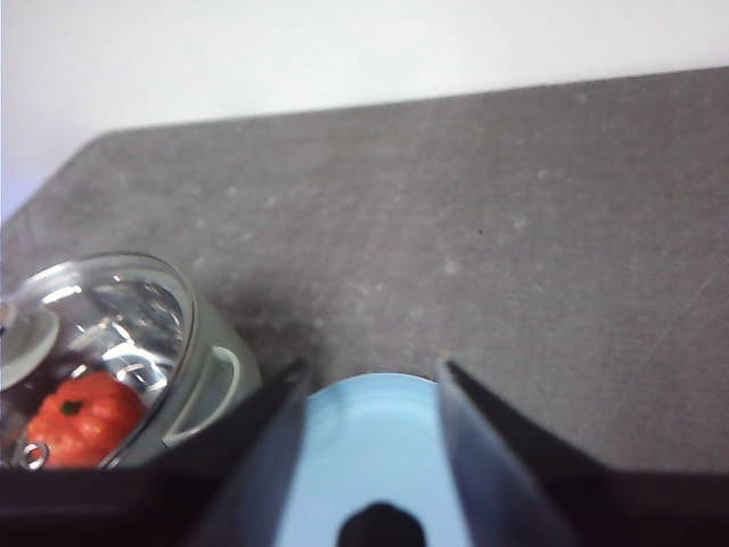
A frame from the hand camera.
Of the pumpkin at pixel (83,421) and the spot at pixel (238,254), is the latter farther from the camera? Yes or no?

yes

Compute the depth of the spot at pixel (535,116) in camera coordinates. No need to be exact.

~65 centimeters

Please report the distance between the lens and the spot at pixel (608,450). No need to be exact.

~36 centimeters

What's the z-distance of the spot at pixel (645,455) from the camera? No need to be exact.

~36 centimeters

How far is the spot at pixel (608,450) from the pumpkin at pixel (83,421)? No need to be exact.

~37 centimeters

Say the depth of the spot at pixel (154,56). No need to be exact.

~84 centimeters

